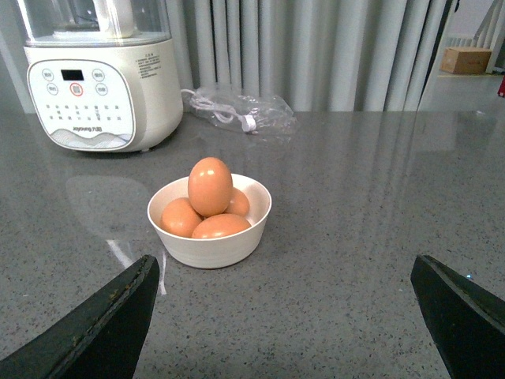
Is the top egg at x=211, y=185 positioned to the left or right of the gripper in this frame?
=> From the hand's current position, the top egg at x=211, y=185 is to the left.
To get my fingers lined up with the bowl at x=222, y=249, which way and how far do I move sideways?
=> Relative to the jaws, the side-to-side position of the bowl at x=222, y=249 is 3.5 centimetres to the left.
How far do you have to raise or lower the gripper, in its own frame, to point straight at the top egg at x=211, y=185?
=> The TCP, moving up or down in the end effector's frame to center on the top egg at x=211, y=185, needs to go 6.4 centimetres down.
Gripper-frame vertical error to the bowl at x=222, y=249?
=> For the arm to point straight at the bowl at x=222, y=249, its up/down shift in the gripper frame is 10.3 centimetres down.
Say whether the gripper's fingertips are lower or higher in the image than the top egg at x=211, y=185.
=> The gripper's fingertips are lower in the image.
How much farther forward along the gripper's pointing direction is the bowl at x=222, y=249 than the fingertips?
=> The gripper's remaining advance to be level with the bowl at x=222, y=249 is 12.9 centimetres.
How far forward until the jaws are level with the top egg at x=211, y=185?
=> Along where the gripper points, the separation between its tips and the top egg at x=211, y=185 is 16.9 centimetres.
